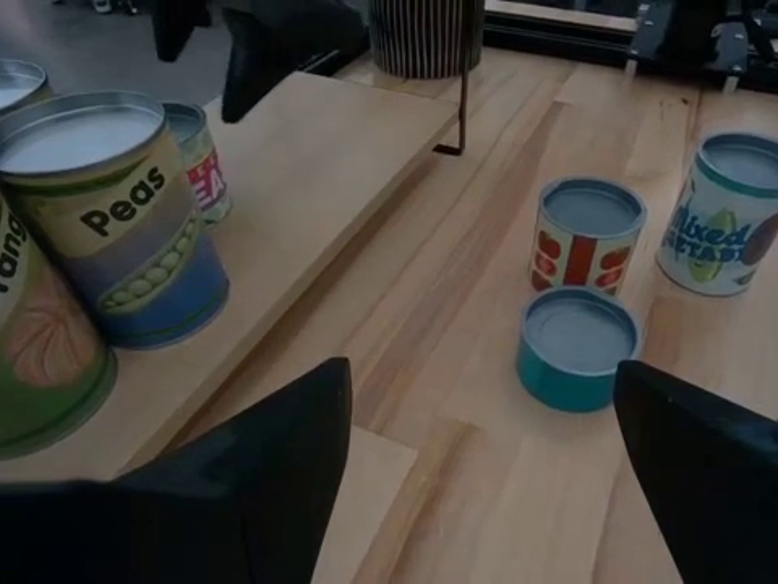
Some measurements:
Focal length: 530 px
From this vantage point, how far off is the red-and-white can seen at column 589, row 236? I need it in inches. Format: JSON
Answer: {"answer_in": 11.9}
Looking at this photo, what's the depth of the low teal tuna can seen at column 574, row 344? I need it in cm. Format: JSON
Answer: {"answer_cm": 29.2}
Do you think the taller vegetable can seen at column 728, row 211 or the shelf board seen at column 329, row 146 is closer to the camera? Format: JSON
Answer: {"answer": "taller vegetable can"}
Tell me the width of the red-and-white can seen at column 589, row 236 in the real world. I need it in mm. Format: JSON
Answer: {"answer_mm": 60}
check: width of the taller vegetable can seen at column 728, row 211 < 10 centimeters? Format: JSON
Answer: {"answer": true}
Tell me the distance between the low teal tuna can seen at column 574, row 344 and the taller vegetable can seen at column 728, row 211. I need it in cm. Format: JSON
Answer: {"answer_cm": 12.7}
